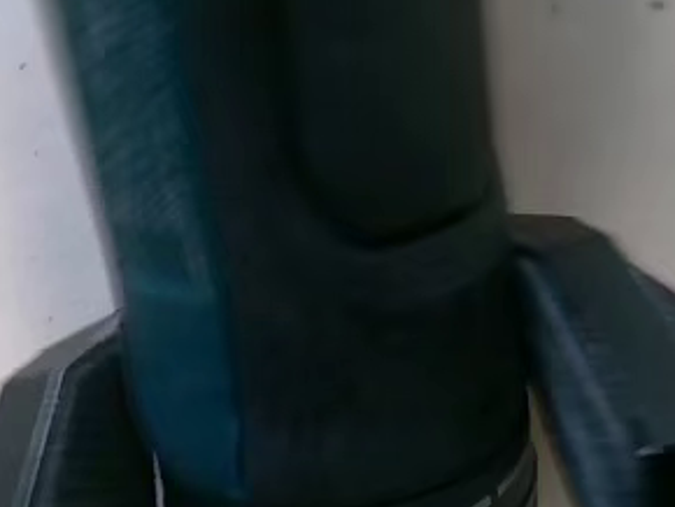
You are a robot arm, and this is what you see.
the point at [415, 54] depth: 0.068 metres
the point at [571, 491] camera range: 0.075 metres
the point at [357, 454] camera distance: 0.075 metres
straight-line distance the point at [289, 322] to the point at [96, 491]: 0.021 metres
